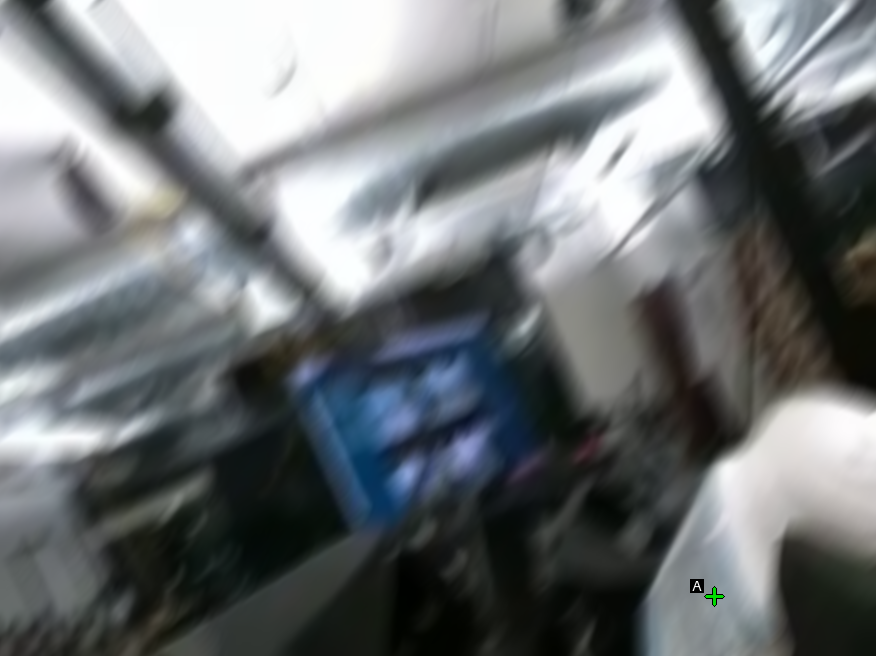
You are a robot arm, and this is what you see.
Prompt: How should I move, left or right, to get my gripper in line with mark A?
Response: Right.

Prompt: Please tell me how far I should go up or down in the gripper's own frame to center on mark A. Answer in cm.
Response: 3.4 cm down.

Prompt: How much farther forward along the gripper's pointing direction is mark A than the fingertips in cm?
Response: About 5.1 cm.

